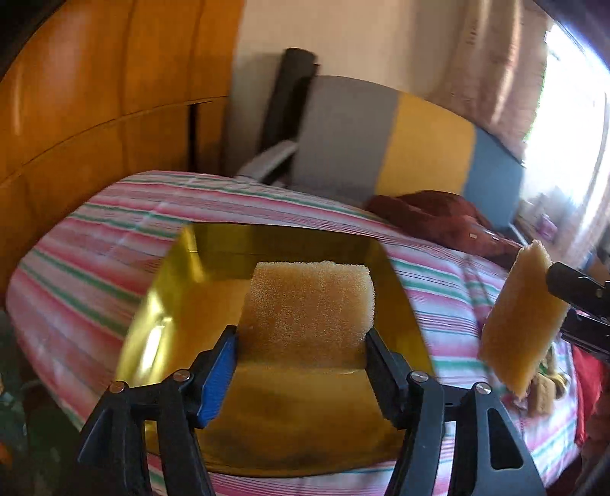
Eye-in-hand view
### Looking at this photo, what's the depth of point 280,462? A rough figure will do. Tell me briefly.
6in, roughly.

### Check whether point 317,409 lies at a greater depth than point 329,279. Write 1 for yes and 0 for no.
1

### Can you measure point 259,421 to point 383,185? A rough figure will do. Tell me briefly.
Approximately 38in.

